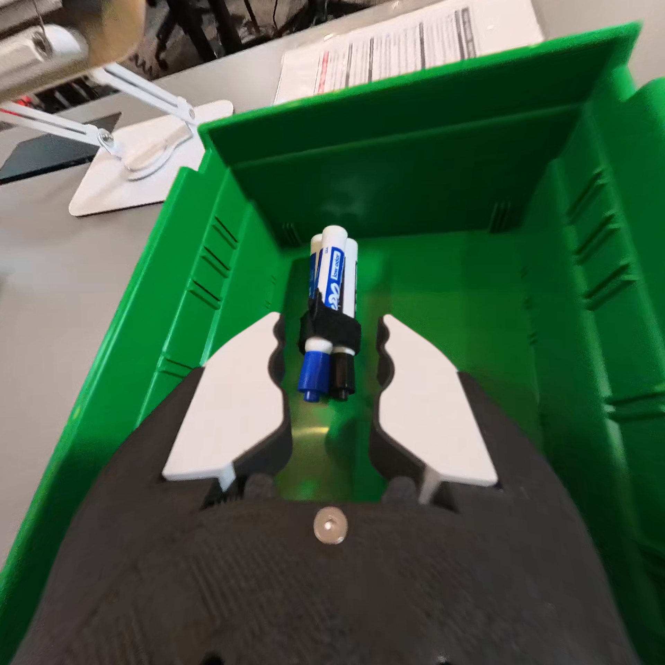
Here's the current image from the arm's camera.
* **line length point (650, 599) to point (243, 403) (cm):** 14.3
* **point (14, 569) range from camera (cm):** 9.3
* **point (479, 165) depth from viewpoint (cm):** 16.2
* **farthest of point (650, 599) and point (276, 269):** point (276, 269)
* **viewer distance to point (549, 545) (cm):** 5.2
